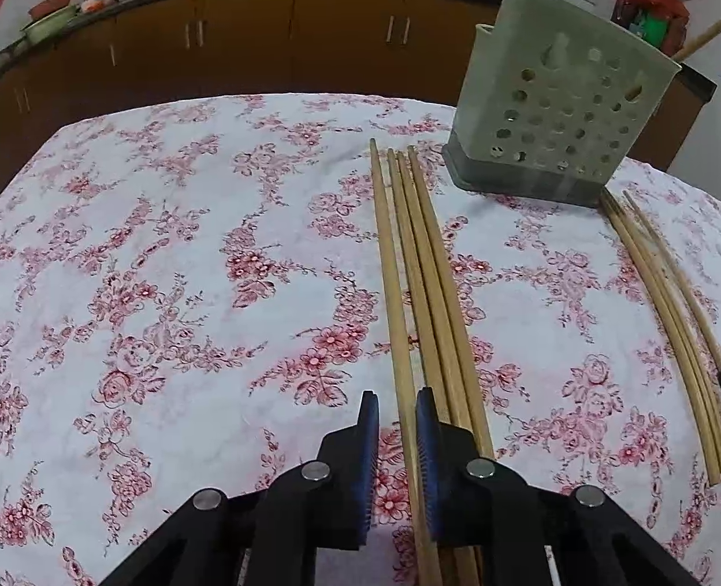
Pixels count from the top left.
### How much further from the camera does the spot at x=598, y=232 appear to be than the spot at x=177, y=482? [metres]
0.114

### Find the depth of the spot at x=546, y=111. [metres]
0.176

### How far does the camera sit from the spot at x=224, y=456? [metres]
0.115

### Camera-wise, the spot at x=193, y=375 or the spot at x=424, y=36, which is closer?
spot at x=193, y=375

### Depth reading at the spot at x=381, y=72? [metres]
1.166

